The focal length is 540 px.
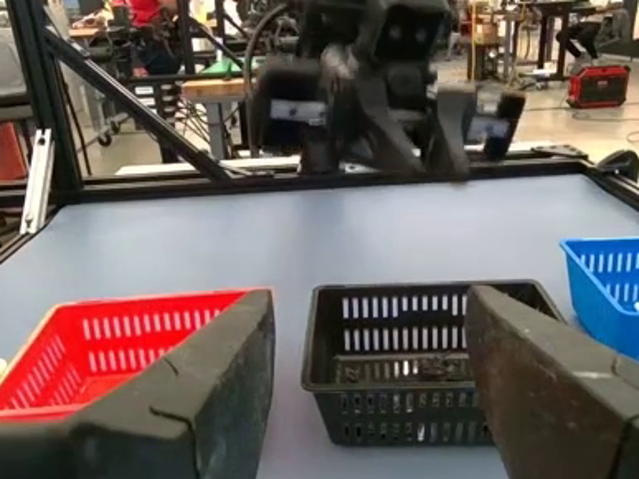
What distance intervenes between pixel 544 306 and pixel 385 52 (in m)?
0.194

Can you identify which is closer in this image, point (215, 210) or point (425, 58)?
point (425, 58)

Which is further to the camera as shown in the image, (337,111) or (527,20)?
(527,20)

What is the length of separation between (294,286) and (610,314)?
0.256 metres

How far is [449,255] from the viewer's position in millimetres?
533

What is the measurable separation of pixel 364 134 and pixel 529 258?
0.264 m

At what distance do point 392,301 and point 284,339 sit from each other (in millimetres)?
93

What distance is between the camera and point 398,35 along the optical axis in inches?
13.39

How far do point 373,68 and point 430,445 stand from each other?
0.235m

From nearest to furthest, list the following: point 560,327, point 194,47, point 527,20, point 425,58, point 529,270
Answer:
1. point 560,327
2. point 425,58
3. point 529,270
4. point 194,47
5. point 527,20

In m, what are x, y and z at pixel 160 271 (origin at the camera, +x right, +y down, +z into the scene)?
(-0.158, 0.032, 0.532)

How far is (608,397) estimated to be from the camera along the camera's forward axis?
0.063 metres

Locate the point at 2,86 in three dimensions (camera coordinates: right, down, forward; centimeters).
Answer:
(-165.1, -79.5, 274.7)

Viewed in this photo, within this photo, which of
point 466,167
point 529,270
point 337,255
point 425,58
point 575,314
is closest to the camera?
point 466,167

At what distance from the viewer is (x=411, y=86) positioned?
0.352m

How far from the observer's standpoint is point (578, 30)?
3.790 metres

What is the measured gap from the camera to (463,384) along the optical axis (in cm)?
27.8

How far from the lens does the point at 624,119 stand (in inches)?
131.83

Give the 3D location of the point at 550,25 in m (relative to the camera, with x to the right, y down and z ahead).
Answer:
(1.671, -1.546, 3.847)

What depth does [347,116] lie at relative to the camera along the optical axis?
32.8 centimetres

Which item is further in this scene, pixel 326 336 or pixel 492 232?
pixel 492 232

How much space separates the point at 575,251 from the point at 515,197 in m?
0.275

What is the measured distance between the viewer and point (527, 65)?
156.95 inches
